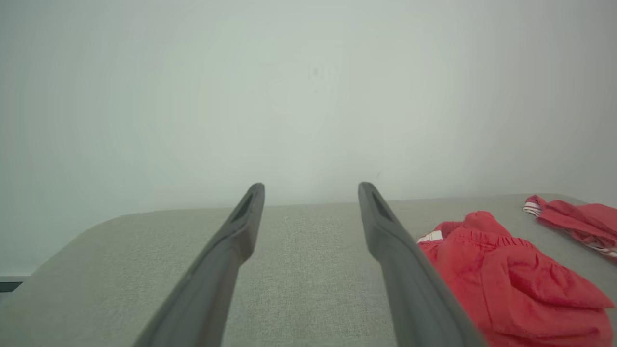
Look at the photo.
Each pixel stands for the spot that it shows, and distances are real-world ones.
line length pixel (560, 165) to pixel (484, 26) ... 503 millimetres.
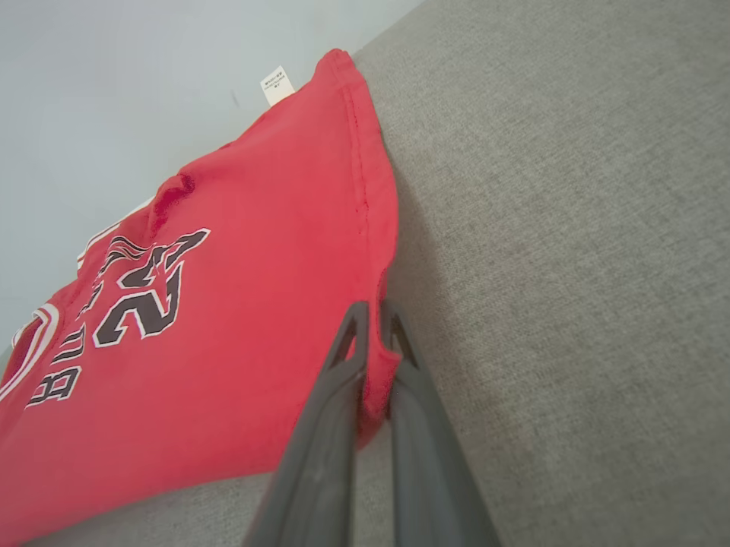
line length pixel (445, 227) to pixel (694, 77) ... 100 millimetres.
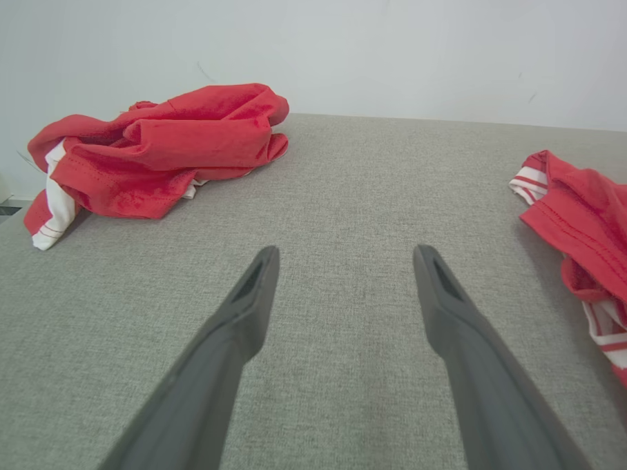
line length pixel (16, 394) to pixel (518, 314) ... 274 millimetres.
